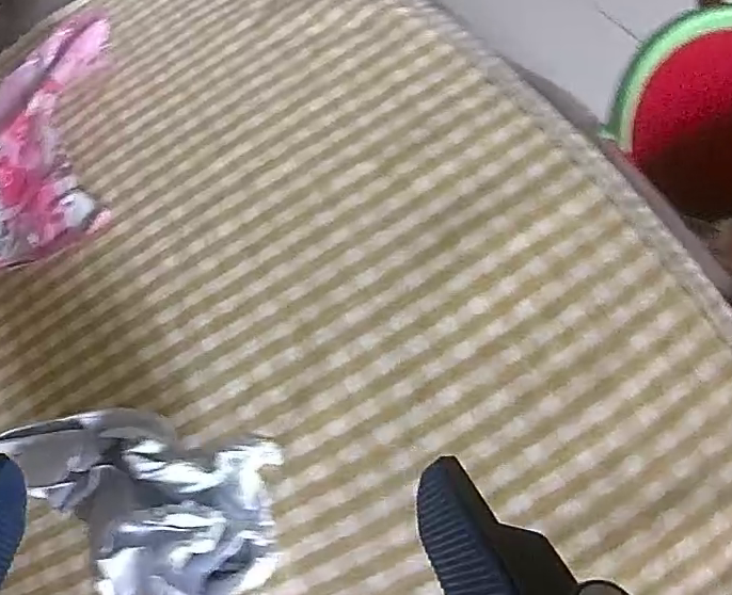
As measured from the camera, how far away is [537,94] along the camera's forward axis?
245mm

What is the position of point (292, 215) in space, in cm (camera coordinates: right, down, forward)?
(-2.7, -3.1, 24.6)

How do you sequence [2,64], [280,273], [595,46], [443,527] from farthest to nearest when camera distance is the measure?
[595,46] > [2,64] > [280,273] > [443,527]

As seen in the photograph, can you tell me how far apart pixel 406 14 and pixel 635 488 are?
21.2cm

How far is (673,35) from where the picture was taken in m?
0.327

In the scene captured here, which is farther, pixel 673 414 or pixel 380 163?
pixel 380 163

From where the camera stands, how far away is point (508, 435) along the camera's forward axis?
19.7 cm

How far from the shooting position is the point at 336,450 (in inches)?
8.14

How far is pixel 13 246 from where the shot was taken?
25.2 centimetres

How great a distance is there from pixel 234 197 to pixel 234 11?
0.381ft

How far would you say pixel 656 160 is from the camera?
400mm

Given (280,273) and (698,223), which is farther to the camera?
(698,223)

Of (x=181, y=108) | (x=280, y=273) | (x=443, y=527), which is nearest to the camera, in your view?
(x=443, y=527)

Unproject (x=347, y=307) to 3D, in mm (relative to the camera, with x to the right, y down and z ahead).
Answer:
(-6, 3, 226)

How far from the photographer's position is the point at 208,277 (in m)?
0.243

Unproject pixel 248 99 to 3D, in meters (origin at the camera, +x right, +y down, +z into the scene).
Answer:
(-0.050, -0.087, 0.276)

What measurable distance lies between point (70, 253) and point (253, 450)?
14.7 cm

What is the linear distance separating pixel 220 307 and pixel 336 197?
0.197 ft

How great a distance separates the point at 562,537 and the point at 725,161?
360 millimetres

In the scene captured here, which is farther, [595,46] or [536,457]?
[595,46]

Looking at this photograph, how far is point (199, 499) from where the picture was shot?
162mm

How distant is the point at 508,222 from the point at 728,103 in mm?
270

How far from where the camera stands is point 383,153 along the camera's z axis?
249mm
